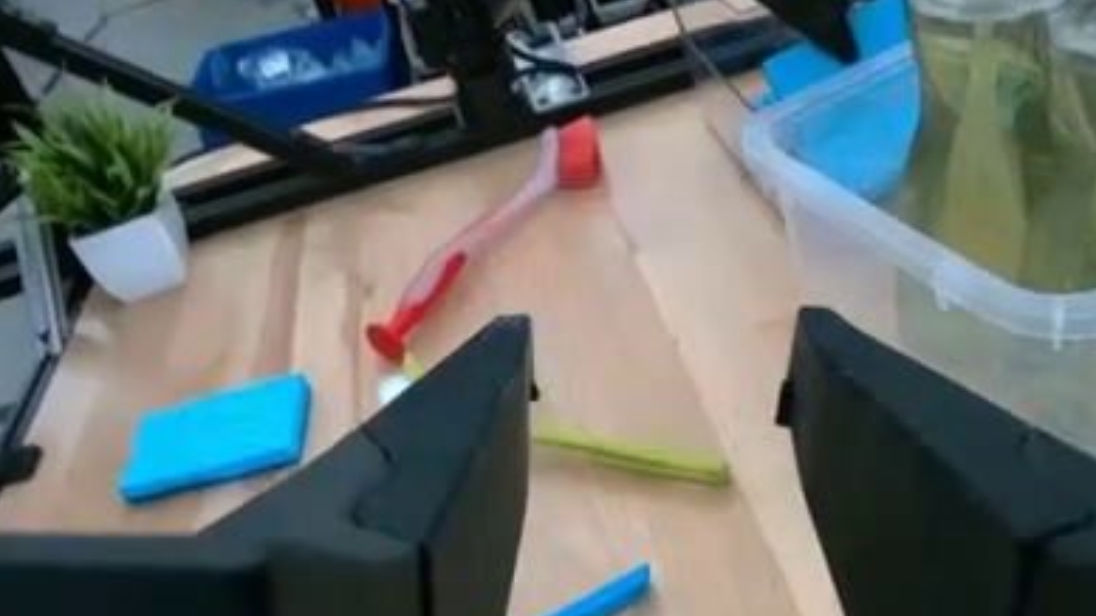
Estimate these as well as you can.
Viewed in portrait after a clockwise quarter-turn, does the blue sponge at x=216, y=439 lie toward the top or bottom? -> Top
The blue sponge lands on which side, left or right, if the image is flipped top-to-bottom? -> Left
